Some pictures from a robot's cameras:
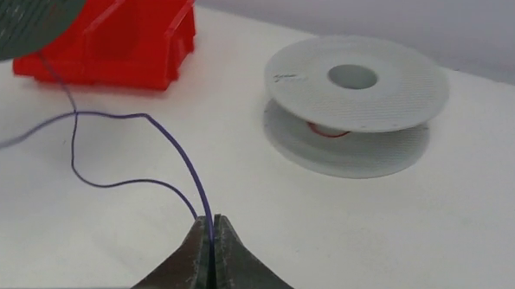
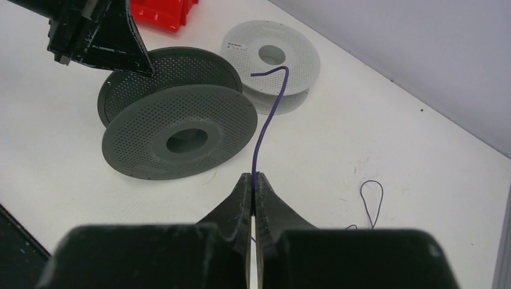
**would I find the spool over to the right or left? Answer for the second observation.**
left

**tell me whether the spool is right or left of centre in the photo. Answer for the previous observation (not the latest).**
right

